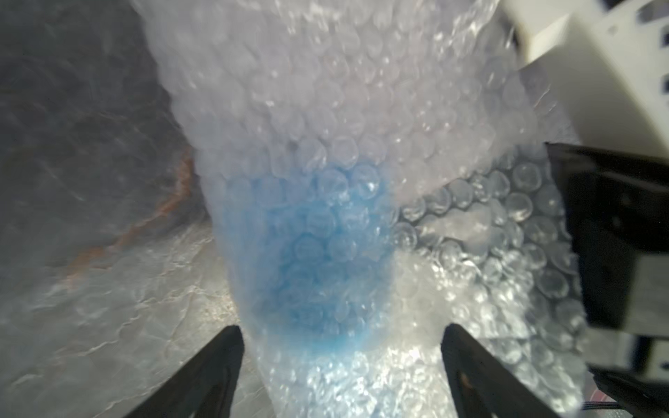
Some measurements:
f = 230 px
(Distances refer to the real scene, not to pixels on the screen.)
I want to know how far the spot at 562,40 is from the spot at 109,247.
22.4 centimetres
The spot at 109,247 — depth?
12.6 centimetres
Which of these is closer to the viewer: the spot at 562,40 or the spot at 94,35?
The spot at 562,40
Quick one: depth of the spot at 154,147?
12.6 centimetres
Can you measure the spot at 167,300 to the spot at 94,35?
13.3 centimetres
Estimate the real-world distance between the spot at 59,22 and the spot at 169,134.
5.7 centimetres
The spot at 167,300 vs the spot at 59,22: how much deeper into the scene is the first?
3.7 centimetres
Give the depth of the spot at 169,134 relative to the camera.
12.8 centimetres
